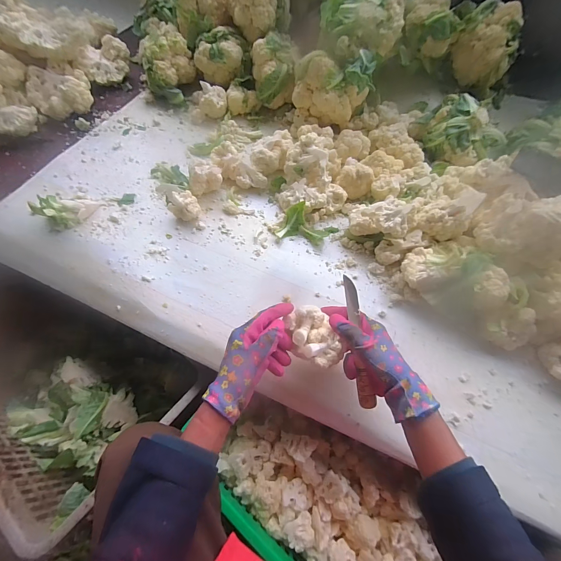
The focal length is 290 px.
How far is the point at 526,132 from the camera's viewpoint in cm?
66.3

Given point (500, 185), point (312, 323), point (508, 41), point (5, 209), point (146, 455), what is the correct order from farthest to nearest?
point (508, 41)
point (5, 209)
point (500, 185)
point (312, 323)
point (146, 455)

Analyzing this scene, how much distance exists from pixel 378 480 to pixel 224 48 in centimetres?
99.2

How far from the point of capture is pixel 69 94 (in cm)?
70.4

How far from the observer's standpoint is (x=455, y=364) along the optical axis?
1.630 ft

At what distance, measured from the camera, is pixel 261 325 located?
401mm

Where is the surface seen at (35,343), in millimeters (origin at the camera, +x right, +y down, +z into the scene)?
(-598, 153, 714)

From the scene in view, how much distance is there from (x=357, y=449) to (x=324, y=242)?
0.396 metres

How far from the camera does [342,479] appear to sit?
474mm

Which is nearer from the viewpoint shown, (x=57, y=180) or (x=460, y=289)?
(x=460, y=289)

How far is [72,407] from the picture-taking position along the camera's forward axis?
1.974ft

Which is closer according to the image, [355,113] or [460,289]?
[460,289]

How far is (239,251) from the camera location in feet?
1.940

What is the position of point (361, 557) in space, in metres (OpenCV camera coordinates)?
(0.128, 0.438, 0.462)

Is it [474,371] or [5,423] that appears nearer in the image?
[474,371]

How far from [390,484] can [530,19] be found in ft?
3.886

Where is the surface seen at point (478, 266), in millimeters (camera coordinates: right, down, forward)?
(327, -23, 483)

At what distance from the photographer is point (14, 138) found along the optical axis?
697 mm

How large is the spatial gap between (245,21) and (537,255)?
2.726ft

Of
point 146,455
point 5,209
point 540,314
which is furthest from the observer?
point 5,209

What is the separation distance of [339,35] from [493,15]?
37.6cm

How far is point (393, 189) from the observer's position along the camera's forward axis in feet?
1.977

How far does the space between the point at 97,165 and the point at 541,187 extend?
36.52 inches
